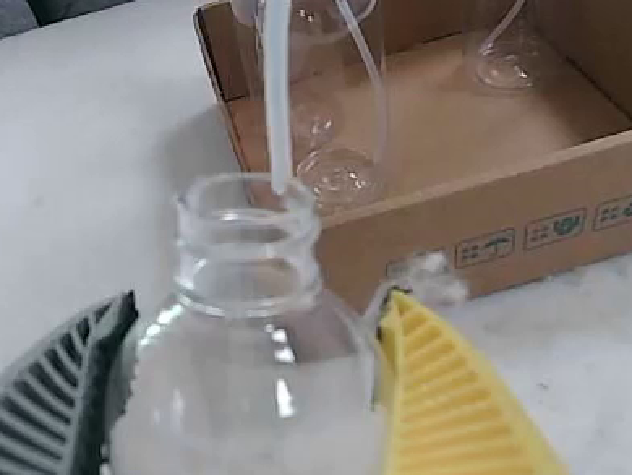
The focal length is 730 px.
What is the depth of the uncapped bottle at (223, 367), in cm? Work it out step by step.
Actual size ≈ 4.2 cm
Endpoints: (118, 362), (379, 376)
Size in the image = √((379 − 118)² + (376 − 362)²) = 261 px
Distance = focal length × actual size / size in the image = 730 × 4.2 / 261 = 11.7 cm
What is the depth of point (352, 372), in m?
0.117
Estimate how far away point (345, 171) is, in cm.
29.2
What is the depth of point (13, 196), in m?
0.339
